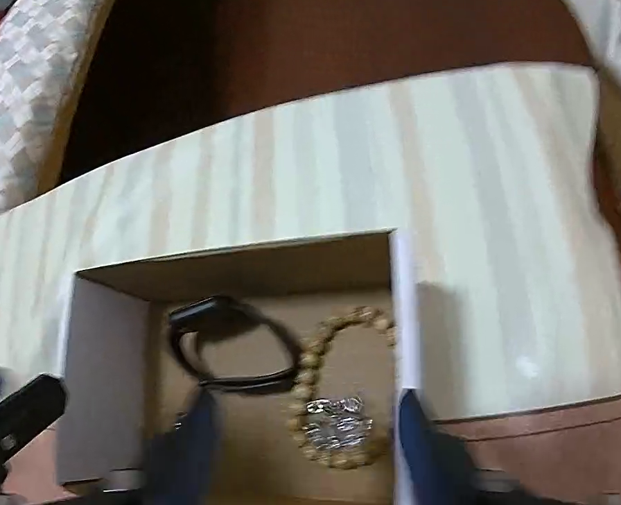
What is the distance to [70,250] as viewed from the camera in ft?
1.04

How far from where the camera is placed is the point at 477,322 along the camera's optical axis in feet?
0.67

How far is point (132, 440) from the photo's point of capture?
23.2 cm

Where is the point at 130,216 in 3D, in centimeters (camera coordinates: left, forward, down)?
(13.6, 30.5, -2.9)

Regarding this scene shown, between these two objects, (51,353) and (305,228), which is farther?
(51,353)

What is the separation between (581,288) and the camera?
0.627 feet

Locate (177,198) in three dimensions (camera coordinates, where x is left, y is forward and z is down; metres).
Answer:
(0.095, 0.296, -0.040)

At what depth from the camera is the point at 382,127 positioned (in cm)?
26.1

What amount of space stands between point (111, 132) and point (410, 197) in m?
1.08

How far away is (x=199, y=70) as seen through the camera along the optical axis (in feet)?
3.41

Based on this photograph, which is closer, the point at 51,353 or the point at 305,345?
the point at 305,345

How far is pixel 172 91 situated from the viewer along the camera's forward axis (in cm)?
104.5

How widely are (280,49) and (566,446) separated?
1.02 meters

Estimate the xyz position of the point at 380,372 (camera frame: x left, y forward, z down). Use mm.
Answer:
(-36, 210, 61)

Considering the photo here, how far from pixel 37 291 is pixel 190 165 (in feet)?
0.60

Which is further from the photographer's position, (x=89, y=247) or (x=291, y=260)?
(x=89, y=247)

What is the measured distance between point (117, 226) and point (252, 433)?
189mm

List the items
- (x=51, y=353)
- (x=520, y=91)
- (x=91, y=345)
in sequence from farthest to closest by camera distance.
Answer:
(x=51, y=353) → (x=520, y=91) → (x=91, y=345)

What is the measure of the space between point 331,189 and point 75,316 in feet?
0.55

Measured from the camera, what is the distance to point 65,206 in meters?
0.34

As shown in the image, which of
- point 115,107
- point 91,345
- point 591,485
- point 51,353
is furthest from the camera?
point 115,107

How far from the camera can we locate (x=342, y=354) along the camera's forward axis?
22.0cm

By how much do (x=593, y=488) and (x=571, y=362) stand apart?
68 millimetres
